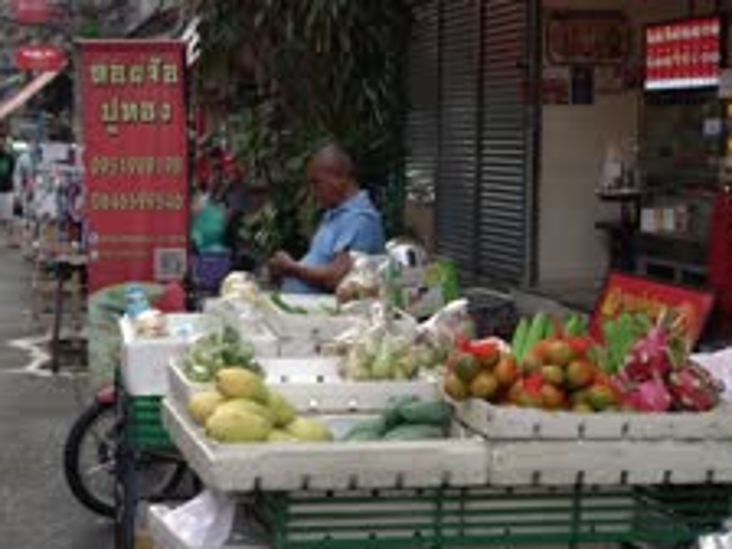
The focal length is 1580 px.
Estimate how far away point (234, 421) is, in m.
4.20
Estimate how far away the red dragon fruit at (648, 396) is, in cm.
429.3
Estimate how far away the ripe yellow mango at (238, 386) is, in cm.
441.4
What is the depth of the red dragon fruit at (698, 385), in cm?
431.2
